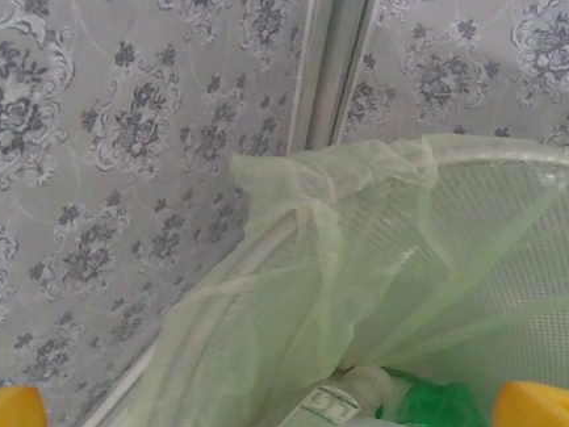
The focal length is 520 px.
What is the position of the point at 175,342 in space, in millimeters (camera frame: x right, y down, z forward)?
(-33, 38, 152)

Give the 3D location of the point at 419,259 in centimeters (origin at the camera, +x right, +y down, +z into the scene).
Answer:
(6.5, 2.2, 25.0)

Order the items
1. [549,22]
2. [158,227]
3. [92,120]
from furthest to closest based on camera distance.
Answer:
1. [158,227]
2. [549,22]
3. [92,120]

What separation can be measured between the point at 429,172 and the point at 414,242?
0.049m

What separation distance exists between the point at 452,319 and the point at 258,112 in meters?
0.200

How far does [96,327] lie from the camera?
359 millimetres

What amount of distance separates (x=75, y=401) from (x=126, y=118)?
0.265 m

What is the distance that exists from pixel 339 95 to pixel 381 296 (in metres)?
0.219

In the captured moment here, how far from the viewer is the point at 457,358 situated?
33.1 cm

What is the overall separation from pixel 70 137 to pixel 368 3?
236 millimetres

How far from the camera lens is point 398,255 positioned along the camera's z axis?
23.9 centimetres

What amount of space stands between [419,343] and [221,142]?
19.0 cm

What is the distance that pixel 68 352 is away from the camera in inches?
13.60

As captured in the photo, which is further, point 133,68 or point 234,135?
point 234,135

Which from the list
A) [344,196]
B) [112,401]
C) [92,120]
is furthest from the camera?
[112,401]

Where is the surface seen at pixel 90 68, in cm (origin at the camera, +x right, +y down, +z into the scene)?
(-8.2, -6.1, 21.4)

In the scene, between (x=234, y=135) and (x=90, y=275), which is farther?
(x=234, y=135)

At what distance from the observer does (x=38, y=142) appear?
0.694ft

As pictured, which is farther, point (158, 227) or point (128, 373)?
point (128, 373)

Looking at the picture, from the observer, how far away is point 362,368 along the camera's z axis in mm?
354

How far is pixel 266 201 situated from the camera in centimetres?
18.0

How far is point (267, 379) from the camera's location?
0.259 m

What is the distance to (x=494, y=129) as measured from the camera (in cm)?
38.7
